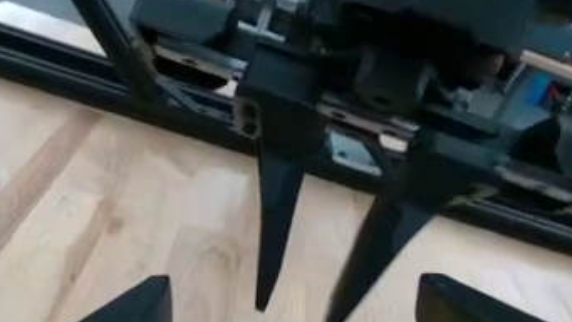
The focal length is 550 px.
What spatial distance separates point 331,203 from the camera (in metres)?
0.473

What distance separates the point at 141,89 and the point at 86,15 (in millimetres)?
74

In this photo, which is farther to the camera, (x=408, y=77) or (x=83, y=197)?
(x=83, y=197)

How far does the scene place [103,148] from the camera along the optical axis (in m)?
0.423

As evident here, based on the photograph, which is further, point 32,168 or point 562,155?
point 32,168

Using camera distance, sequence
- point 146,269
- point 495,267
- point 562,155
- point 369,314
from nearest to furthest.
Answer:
point 562,155
point 146,269
point 369,314
point 495,267

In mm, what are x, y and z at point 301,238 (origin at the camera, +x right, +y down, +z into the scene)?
(11, 60, 413)

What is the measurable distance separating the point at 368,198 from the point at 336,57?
0.321 meters

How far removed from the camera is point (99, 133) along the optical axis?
441 mm

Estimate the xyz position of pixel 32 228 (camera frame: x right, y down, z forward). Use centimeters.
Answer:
(-15.7, 4.2, 32.1)

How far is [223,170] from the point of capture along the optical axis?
459 millimetres

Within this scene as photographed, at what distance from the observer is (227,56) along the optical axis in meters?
0.203

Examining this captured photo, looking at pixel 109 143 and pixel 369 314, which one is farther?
pixel 109 143

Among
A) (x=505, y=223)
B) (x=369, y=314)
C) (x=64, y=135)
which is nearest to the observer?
(x=369, y=314)

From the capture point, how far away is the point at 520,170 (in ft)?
0.637

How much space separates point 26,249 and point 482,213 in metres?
0.404

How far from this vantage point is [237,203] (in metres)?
0.424

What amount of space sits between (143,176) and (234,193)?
73mm

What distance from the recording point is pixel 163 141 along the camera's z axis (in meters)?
0.466

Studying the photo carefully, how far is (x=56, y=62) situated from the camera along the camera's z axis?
496 millimetres

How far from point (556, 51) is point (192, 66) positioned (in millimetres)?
2104

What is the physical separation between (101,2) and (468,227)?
384mm

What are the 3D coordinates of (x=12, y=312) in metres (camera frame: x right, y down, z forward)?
(-0.142, 0.078, 0.264)
